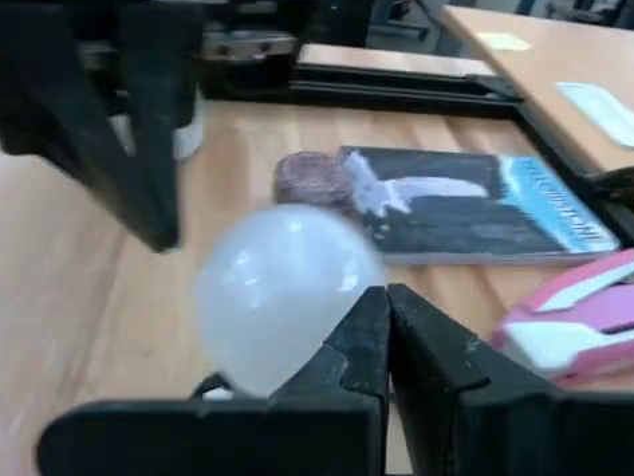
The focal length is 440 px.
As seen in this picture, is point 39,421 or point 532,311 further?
point 532,311

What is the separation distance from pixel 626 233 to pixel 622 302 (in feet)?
0.313

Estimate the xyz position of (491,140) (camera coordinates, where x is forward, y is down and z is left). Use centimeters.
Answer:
(47.3, -10.9, -19.5)

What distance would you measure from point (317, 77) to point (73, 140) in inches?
15.95

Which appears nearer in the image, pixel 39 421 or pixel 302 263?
pixel 302 263

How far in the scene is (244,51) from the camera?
18.8 centimetres

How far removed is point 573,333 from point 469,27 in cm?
72.1

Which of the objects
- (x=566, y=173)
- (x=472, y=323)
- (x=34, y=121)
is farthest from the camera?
(x=566, y=173)

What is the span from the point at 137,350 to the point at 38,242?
115mm

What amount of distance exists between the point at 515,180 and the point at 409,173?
0.106 meters

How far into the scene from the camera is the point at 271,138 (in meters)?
0.426

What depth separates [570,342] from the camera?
0.793 feet

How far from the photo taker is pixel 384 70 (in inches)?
20.72

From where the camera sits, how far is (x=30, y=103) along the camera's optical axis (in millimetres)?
144

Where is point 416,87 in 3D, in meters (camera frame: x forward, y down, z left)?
(0.524, -0.184, -0.122)

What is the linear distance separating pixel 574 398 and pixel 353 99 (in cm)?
48.1

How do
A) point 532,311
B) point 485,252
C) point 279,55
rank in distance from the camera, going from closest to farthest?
point 279,55, point 532,311, point 485,252

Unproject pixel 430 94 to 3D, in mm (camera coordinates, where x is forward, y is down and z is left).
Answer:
(500, -168, -134)

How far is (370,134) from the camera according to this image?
45.3 centimetres

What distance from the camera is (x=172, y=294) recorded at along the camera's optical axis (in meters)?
0.279

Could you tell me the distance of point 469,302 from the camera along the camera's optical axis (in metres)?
0.300

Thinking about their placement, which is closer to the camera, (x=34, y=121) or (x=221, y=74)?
(x=34, y=121)

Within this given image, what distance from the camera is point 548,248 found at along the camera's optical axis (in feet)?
1.091
